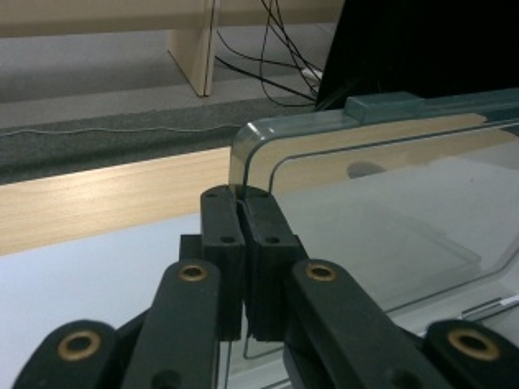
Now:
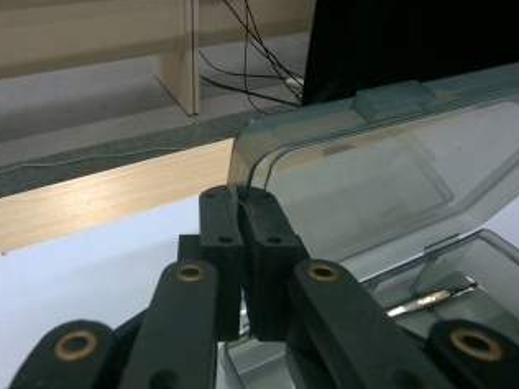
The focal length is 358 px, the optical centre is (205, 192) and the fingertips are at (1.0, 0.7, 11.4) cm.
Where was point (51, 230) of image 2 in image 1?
[49, 231]
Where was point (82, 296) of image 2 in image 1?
[78, 312]
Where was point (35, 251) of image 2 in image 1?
[29, 258]
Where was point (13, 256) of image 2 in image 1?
[5, 262]
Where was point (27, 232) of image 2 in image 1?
[22, 230]
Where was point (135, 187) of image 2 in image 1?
[143, 190]
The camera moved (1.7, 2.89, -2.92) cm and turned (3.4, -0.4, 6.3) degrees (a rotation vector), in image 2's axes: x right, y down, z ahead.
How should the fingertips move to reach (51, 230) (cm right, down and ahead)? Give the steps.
Same point in image 1: (49, 231)
Lens distortion: small
Corrected for the turn = (49, 231) rotated by (-3.4, 0.4, -6.3) degrees = (57, 269)
Parallax in y = 269 − 230 = 39 px
Pixels from centre = 269 − 192 = 77 px
Depth = (focal length × move down − pixels from centre × move ahead) ÷ parallax = (358 × 2.89 − 77 × (-2.92)) ÷ 39 = (1034.62 − (-224.84)) ÷ 39 = 1259.46 ÷ 39 = 32.3 cm
Right of the camera = (x − centre x) × depth ÷ focal length = (51 − 205) × 32.3 ÷ 358 = -13.9 cm
Down from the camera = (y − centre y) × depth ÷ focal length = (230 − 192) × 32.3 ÷ 358 = 3.4 cm
Offset = (right, down, depth) − fingertips = (-13.9, 3.4, 32.3) − (1.0, 0.7, 11.4) = (-14.9, 2.7, 20.9) cm
Would closing now pinch that exact spot? no
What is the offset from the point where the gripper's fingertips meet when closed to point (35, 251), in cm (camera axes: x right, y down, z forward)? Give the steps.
Same point in image 1: (29, 258)
Lens distortion: small
Corrected for the turn = (29, 258) rotated by (-3.4, 0.4, -6.3) degrees = (39, 299)
Parallax in y = 299 − 251 = 48 px
Pixels from centre = 299 − 192 = 107 px
Depth = (focal length × move down − pixels from centre × move ahead) ÷ parallax = (358 × 2.89 − 107 × (-2.92)) ÷ 48 = (1034.62 − (-312.44)) ÷ 48 = 1347.06 ÷ 48 = 28.1 cm
Right of the camera ≈ -13.5 cm
Down from the camera ≈ 4.7 cm
Offset = (right, down, depth) − fingertips = (-13.5, 4.7, 28.1) − (1.0, 0.7, 11.4) = (-14.5, 4.0, 16.7) cm
Would closing now pinch that exact spot? no
